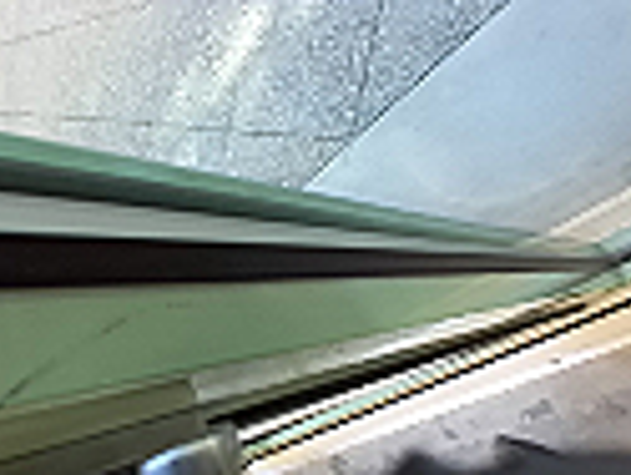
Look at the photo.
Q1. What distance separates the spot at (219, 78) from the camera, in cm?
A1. 122.8

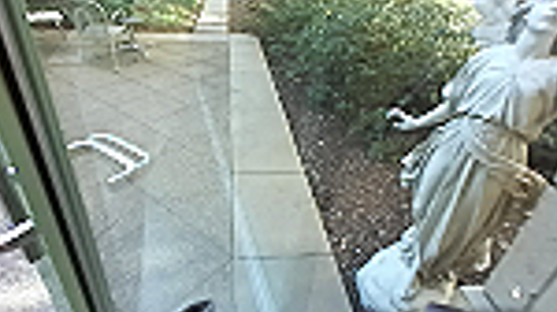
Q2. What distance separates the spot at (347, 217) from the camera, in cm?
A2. 189.3

